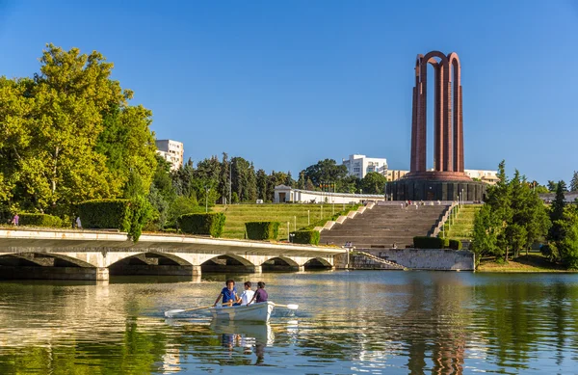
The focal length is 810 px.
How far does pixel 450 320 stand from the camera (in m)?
26.8

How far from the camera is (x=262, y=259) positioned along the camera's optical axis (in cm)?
6147

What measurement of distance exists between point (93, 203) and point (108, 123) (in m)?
19.4

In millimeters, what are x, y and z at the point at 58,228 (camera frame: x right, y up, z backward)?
(-11173, -2006, -39062)

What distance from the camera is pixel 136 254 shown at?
156 feet

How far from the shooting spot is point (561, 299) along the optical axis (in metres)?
38.1

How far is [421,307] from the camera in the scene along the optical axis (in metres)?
32.1

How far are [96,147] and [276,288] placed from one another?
2840cm

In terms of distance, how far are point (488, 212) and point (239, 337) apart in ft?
185

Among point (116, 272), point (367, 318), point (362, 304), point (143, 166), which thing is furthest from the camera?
point (143, 166)

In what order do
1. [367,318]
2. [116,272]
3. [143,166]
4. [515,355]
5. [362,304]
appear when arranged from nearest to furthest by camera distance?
[515,355]
[367,318]
[362,304]
[116,272]
[143,166]

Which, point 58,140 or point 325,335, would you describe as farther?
point 58,140

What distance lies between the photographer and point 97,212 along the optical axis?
48219mm

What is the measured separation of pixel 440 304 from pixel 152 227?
3551 centimetres

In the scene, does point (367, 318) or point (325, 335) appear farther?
point (367, 318)

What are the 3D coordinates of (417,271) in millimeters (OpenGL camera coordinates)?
(11300, -7364, -70875)

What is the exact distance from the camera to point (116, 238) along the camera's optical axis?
4322 cm

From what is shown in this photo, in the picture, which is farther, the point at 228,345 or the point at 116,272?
the point at 116,272

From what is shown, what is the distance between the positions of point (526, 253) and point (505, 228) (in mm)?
5997

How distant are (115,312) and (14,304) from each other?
504 centimetres

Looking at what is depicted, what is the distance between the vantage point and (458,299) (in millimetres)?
36844

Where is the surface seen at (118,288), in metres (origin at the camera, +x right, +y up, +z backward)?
(-8.35, -4.97, -39.62)

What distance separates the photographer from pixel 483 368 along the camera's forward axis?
16812 mm
